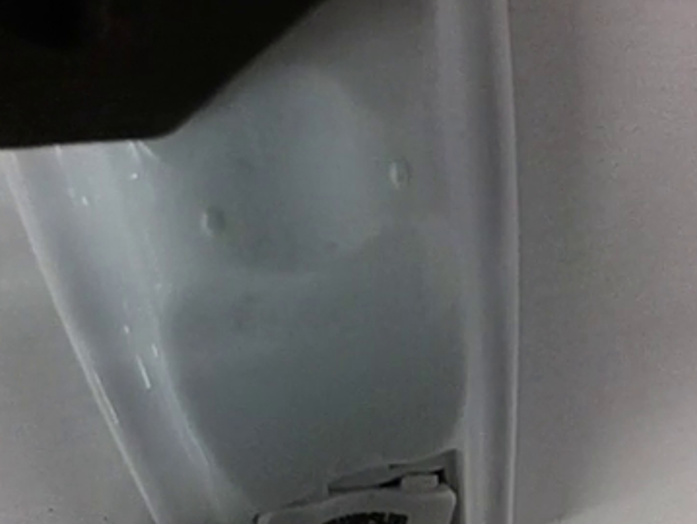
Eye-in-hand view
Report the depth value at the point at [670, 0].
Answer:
0.081 m
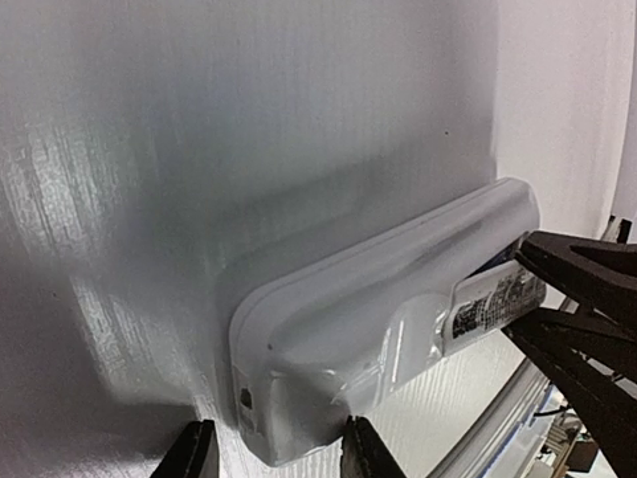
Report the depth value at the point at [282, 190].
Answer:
0.090 m
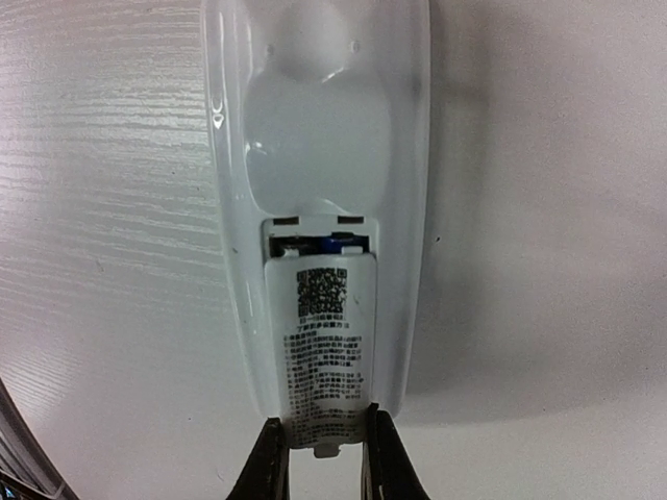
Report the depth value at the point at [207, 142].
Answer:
0.089 m
